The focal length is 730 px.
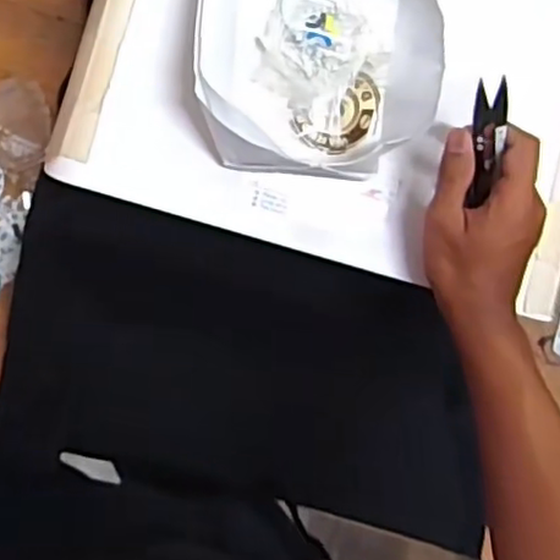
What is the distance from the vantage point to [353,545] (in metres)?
1.651

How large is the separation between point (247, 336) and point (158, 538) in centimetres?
25.0

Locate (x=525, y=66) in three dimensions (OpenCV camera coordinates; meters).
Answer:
(0.193, -0.171, 0.597)

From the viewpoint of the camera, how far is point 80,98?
1.709 feet

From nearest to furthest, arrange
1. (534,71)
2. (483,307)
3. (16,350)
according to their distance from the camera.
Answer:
(483,307)
(534,71)
(16,350)

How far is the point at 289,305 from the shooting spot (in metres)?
0.739

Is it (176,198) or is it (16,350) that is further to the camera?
(16,350)

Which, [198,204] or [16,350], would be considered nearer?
[198,204]

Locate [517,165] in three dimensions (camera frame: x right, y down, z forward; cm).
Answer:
(15.8, -7.9, 51.8)

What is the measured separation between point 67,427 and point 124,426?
0.175 feet

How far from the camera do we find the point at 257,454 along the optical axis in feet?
2.401

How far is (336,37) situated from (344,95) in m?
0.044

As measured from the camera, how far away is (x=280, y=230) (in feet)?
1.843

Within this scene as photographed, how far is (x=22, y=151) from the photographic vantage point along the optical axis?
665mm

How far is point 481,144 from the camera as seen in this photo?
0.514m

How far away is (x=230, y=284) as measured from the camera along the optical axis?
73.7 centimetres

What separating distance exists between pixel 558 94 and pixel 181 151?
0.296 m

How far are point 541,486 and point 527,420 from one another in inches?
1.46

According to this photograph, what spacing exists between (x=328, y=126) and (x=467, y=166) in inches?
4.06

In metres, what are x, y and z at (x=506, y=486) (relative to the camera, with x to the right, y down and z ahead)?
(0.131, 0.117, 0.496)

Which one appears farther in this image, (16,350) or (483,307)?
(16,350)

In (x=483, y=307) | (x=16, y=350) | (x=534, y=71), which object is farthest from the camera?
(x=16, y=350)

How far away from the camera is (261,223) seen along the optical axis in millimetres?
559
